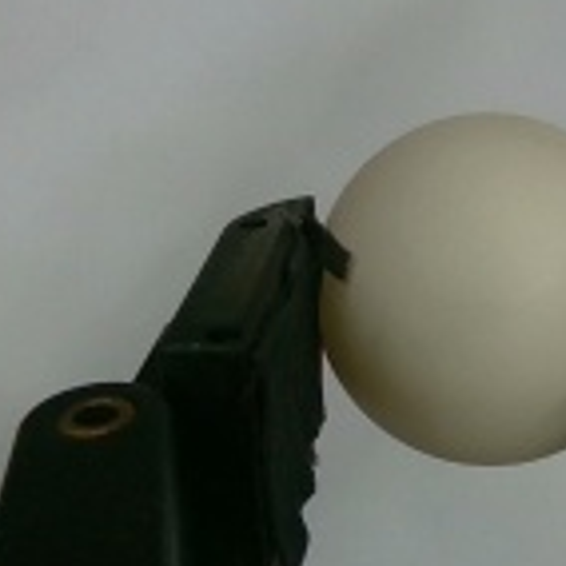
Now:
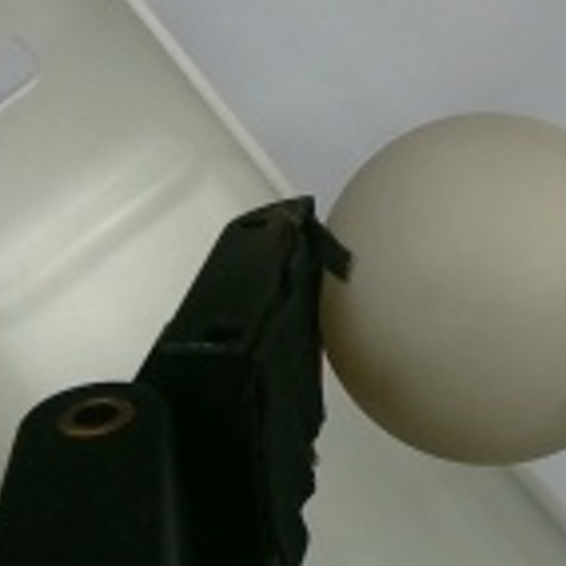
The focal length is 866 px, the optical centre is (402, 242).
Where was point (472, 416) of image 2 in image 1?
moved
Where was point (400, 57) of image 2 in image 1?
[30, 334]
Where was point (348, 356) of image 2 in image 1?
on the gripper
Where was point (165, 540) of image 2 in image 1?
on the gripper
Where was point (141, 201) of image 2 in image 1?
out of view
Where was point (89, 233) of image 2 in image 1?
out of view
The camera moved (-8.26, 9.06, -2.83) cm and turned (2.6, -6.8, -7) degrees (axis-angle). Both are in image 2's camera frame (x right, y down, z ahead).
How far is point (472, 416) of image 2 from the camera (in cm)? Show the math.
In image 1: it moved, so can't triangulate
Estimated depth ≈ 9.1 cm
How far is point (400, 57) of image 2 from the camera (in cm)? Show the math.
In image 1: (30, 334)
Lens distortion: small
With the camera's turn undone = (30, 334) rotated by (-2.6, 6.8, 7) degrees = (134, 331)
Parallax in y = 331 - 57 = 274 px
Pixels from centre = 331 - 242 = 89 px
Depth = (focal length × move down - pixels from centre × move ahead) / parallax = (866 × 9.06 - 89 × (-2.83)) / 274 = (7845.96 - (-251.87)) / 274 = 8097.83 / 274 = 29.6 cm
